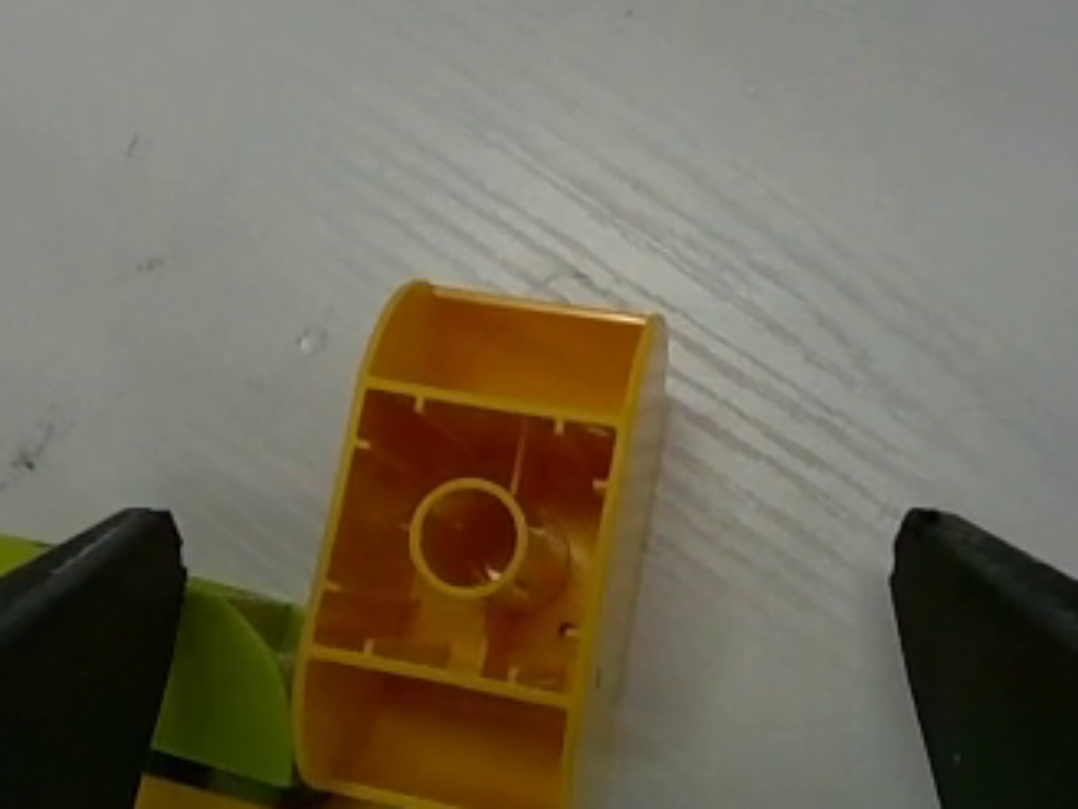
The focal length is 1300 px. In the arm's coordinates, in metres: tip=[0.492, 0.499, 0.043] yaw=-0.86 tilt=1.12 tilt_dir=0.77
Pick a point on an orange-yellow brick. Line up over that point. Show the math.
Orange-yellow brick: pixel (476, 561)
Going straight down, the gripper lands at: (529, 539)
Gap right in the image: about -0.005 m
Gap up in the image: about -0.003 m
Image right, in the arm's axes = (cos(yaw), sin(yaw)) = (cos(-0.86), sin(-0.86)) = (0.652, -0.758)
Image up, in the arm's axes = (-sin(yaw), cos(yaw)) = (0.758, 0.652)
Move = gap right * image right + gap up * image up = -0.005 * (0.652, -0.758) + (-0.003) * (0.758, 0.652) = (-0.006, 0.002) m
Target = tip + move = (0.492, 0.499) + (-0.006, 0.002) = (0.486, 0.501) m
Distance to move = sqrt((-0.006)^2 + 0.002^2) = 0.006 m
Already lined up (within 0.02 m)? 0.006 < 0.02, so yes
